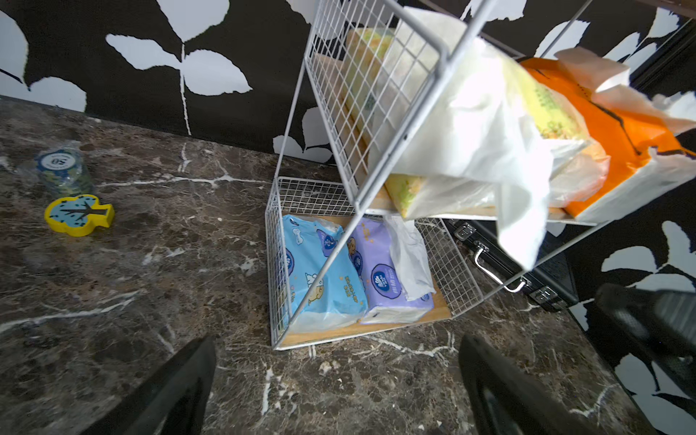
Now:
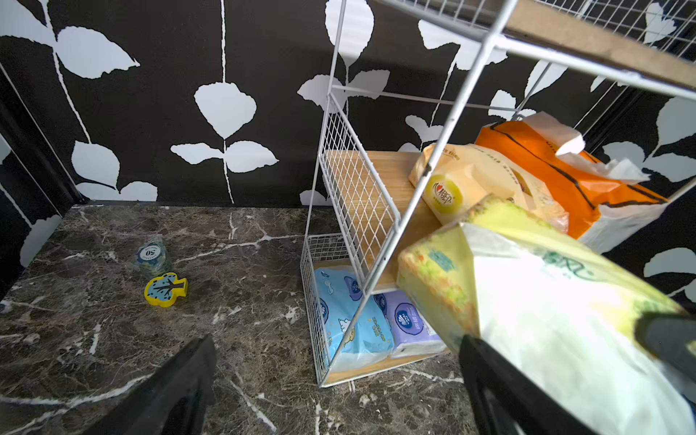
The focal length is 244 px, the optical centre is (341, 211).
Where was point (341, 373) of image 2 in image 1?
[302, 336]
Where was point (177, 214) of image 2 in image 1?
[110, 130]
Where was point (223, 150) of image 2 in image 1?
[180, 58]
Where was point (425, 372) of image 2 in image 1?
[394, 343]
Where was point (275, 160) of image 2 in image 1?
[248, 87]
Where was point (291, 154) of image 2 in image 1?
[268, 83]
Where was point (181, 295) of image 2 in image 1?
[101, 225]
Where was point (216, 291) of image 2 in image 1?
[152, 227]
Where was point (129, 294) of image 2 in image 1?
[23, 214]
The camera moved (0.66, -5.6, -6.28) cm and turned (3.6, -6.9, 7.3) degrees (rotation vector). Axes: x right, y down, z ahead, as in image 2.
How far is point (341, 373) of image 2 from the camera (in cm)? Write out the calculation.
In image 1: (302, 336)
Lens distortion: small, but non-square pixels can throw off triangulation
Estimated depth ≈ 35.0 cm
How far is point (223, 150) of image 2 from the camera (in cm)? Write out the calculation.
In image 1: (180, 58)
Lens distortion: small, but non-square pixels can throw off triangulation
Estimated depth ≈ 49.2 cm
